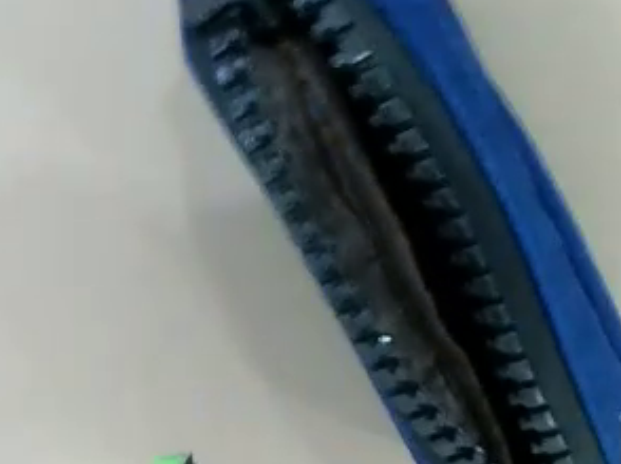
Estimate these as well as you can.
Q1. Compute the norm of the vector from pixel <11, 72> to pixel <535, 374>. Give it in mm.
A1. 215 mm

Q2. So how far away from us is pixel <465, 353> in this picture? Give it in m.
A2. 0.181 m

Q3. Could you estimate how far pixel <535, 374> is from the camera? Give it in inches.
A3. 6.9 in

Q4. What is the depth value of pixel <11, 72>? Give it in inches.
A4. 10.7 in

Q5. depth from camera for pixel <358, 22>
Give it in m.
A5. 0.158 m

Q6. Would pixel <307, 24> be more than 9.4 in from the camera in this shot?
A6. no

